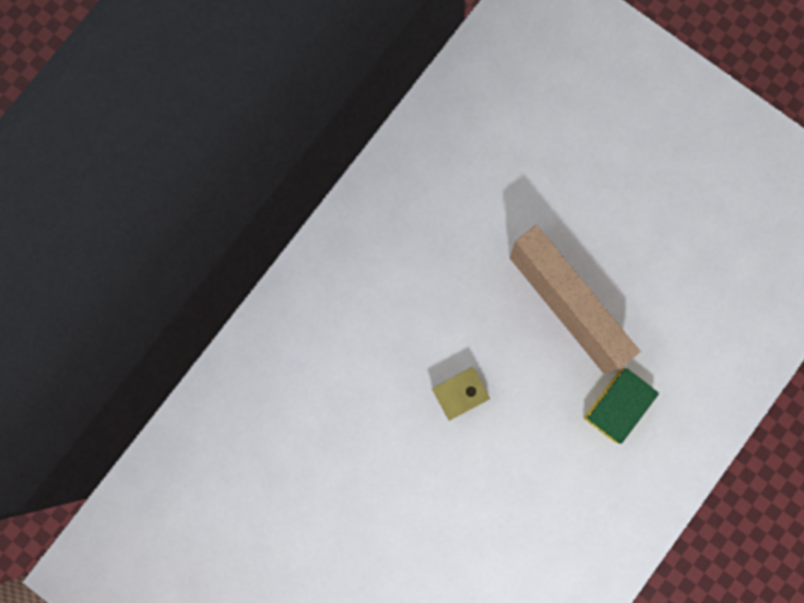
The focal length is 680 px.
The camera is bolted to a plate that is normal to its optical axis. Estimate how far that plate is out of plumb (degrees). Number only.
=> 80
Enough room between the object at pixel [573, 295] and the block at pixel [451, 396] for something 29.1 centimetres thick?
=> no
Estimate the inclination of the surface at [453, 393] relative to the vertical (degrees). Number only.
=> 90
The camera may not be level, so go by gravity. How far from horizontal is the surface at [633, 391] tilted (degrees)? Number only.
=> 0
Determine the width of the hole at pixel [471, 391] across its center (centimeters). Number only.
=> 1.7
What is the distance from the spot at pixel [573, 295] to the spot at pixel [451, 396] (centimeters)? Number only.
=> 23.5
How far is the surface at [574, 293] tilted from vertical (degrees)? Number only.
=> 90
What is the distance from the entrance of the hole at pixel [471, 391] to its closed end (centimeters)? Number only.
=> 2.4
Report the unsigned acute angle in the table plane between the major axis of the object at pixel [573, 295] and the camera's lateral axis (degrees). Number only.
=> 52
